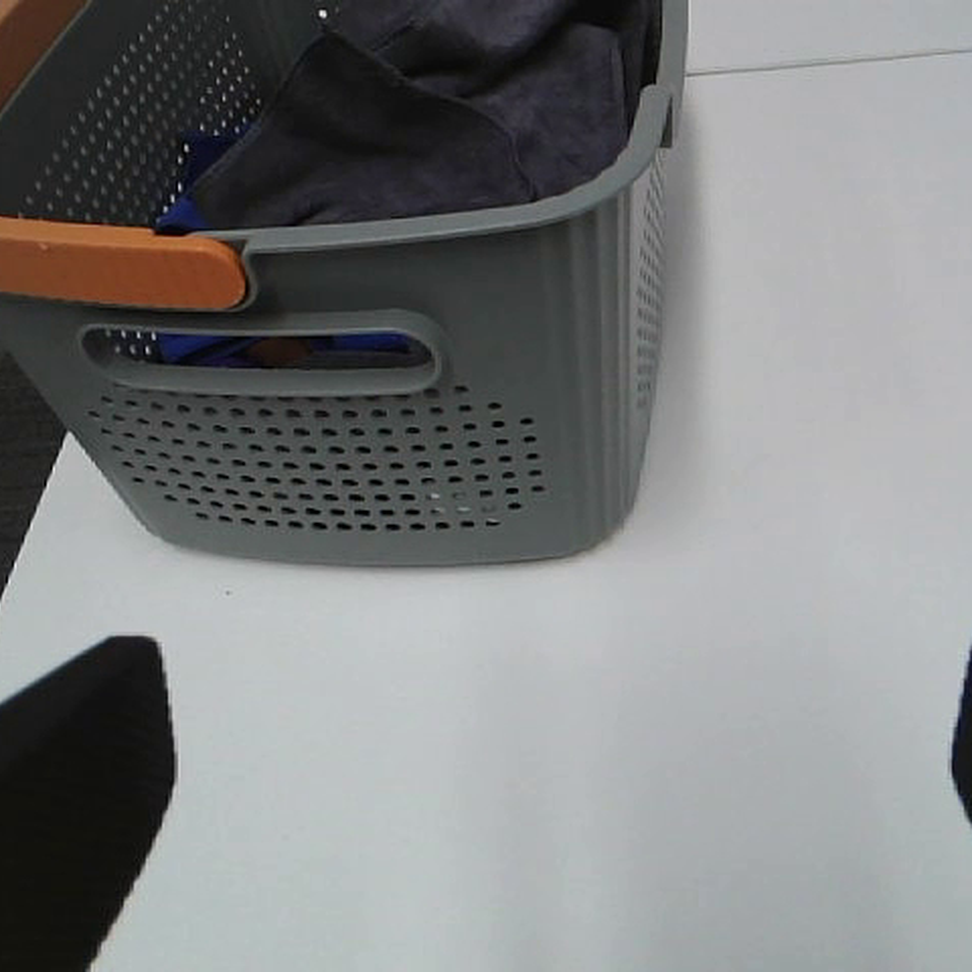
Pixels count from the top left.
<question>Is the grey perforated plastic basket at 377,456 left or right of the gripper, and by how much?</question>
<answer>left: 6.6 centimeters</answer>
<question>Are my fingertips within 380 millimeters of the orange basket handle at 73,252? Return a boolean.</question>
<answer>true</answer>
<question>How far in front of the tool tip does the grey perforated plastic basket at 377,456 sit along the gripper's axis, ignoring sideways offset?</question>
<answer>~24.4 centimeters</answer>
